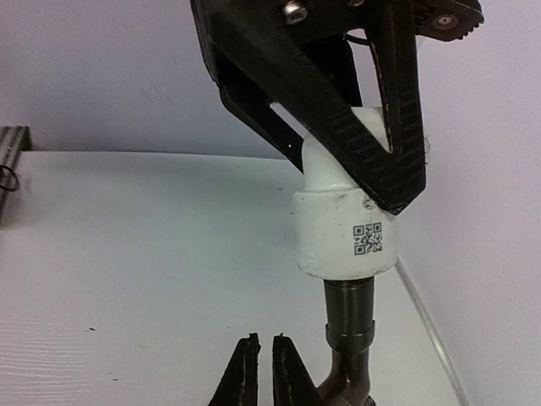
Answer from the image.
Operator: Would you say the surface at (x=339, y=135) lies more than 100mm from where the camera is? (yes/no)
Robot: no
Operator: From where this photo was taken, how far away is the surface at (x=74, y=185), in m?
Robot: 0.401
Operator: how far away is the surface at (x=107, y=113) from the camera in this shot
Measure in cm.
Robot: 44.7
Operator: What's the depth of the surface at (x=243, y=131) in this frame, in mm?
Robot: 584
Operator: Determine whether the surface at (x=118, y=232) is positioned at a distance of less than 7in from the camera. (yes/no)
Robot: no
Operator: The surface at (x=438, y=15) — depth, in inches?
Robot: 4.1
